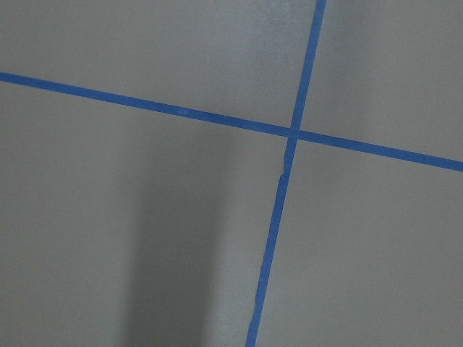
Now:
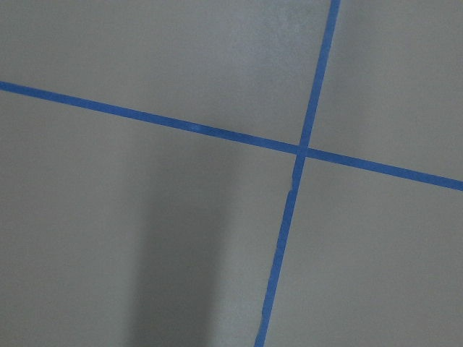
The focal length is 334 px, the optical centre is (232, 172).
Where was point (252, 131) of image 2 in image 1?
[242, 114]
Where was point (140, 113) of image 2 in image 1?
[128, 98]
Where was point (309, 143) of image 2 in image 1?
[300, 125]
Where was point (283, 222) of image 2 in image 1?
[276, 206]
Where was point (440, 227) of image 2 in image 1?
[437, 209]
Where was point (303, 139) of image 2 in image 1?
[294, 122]
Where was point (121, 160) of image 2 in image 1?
[110, 147]
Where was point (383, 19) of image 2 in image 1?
out of view
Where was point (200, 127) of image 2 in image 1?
[188, 111]
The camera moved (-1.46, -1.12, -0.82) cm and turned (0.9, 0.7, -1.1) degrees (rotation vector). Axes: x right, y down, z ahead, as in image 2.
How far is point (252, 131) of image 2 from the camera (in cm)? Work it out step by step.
Match in image 1: (242, 114)
Lens distortion: small
Corrected for the turn = (242, 114) rotated by (-0.9, -0.7, 1.1) degrees = (239, 120)
Shift in x = 239 - 252 = -13 px
Pixels from centre = 239 - 232 = 7 px
Depth = (focal length * move right - pixels from centre * move ahead) / shift = (334 * (-1.46) - 7 * (-0.82)) / (-13) = (-487.64 - (-5.74)) / (-13) = -481.9 / (-13) = 37.1 cm
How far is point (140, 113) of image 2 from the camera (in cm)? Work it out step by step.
Match in image 1: (128, 98)
Lens distortion: small
Corrected for the turn = (128, 98) rotated by (-0.9, -0.7, 1.1) degrees = (125, 101)
Shift in x = 125 - 140 = -15 px
Pixels from centre = 125 - 232 = -107 px
Depth = (focal length * move right - pixels from centre * move ahead) / shift = (334 * (-1.46) - (-107) * (-0.82)) / (-15) = (-487.64 - 87.74) / (-15) = -575.38 / (-15) = 38.4 cm
